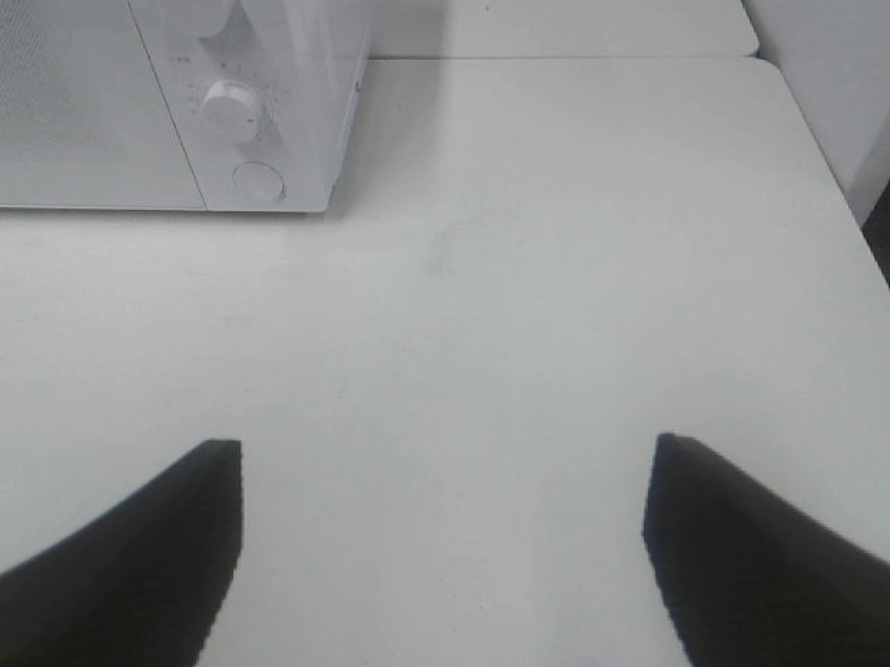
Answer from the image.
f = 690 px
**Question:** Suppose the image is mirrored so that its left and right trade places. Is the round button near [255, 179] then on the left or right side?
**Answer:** right

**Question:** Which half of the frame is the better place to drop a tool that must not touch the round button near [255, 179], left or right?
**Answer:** right

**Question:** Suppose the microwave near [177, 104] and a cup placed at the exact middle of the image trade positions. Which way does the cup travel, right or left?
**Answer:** left

